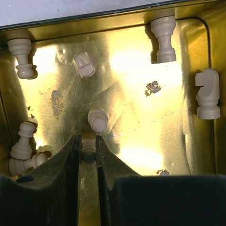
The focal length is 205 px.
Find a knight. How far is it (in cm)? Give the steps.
Position in the image: (208, 92)
Edges: (206, 68), (208, 119)
Apparent size = √((208 − 206)² + (119 − 68)²) = 51 px
True size ≈ 3.8 cm
Depth = focal length × true size ÷ apparent size = 205 × 3.8 ÷ 51 = 15.3 cm
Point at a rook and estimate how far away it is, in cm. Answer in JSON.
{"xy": [164, 36], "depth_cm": 14.6}
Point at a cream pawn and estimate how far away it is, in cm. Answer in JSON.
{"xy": [97, 122], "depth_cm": 14.1}
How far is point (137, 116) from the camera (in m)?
0.170
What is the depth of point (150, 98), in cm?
16.8
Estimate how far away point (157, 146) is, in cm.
17.6
